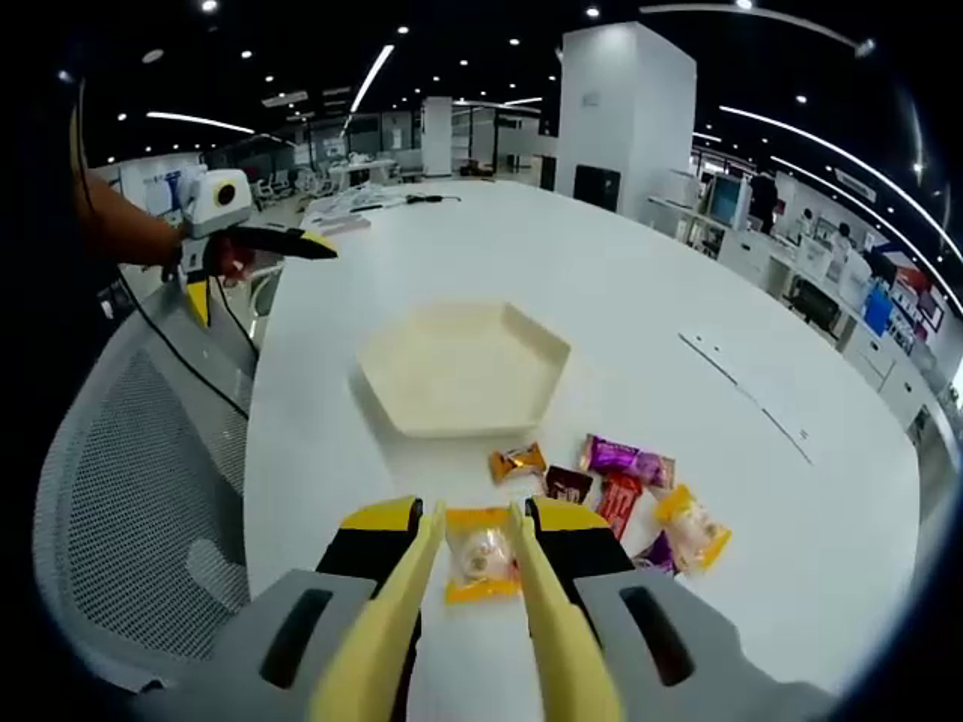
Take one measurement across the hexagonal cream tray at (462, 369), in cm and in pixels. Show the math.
Real span: about 20.1 cm
Edges: (363, 370), (562, 370)
Span in the image = 562 - 363 = 199 px
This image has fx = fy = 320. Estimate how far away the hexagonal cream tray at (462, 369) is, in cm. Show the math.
Distance = focal length * real span / span in the image = 320 * 20.1 / 199 = 32.3 cm
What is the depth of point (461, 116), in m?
5.097
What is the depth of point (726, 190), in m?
1.502
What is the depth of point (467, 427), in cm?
24.8
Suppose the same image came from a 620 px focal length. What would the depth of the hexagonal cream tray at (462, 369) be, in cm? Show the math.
Distance = focal length * real span / span in the image = 620 * 20.1 / 199 = 62.6 cm
